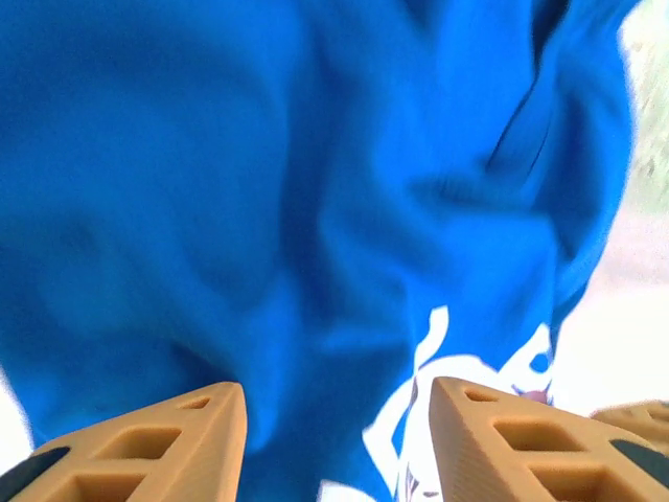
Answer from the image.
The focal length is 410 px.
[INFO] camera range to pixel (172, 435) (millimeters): 71
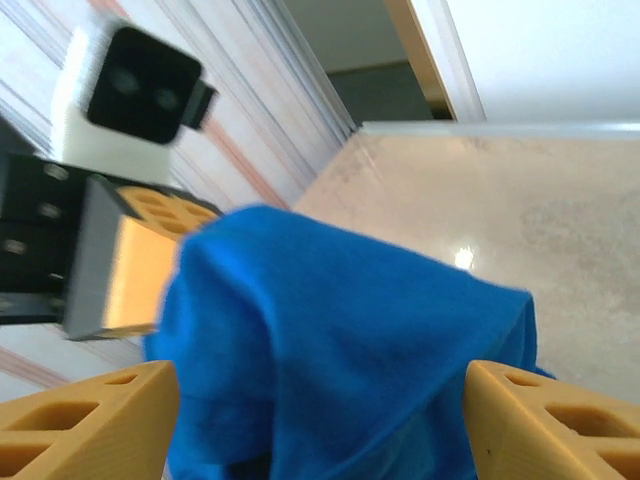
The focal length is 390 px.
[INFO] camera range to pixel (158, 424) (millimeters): 85
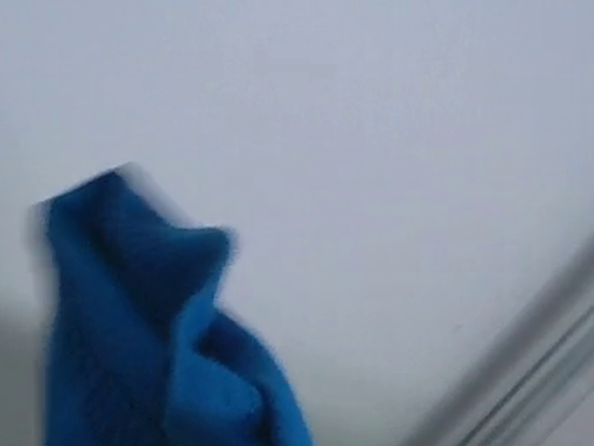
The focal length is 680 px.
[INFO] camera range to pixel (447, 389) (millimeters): 934
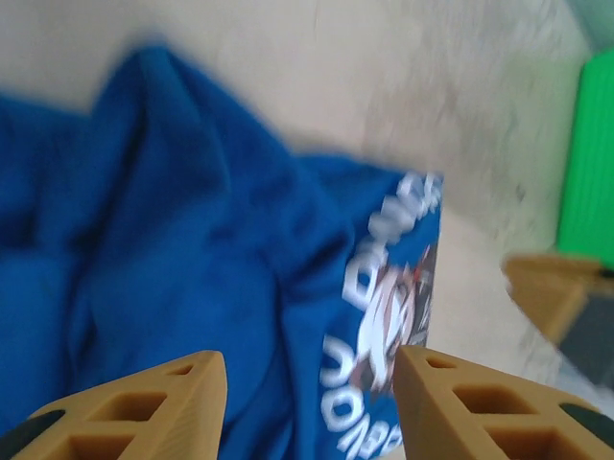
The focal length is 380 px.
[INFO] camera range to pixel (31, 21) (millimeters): 149
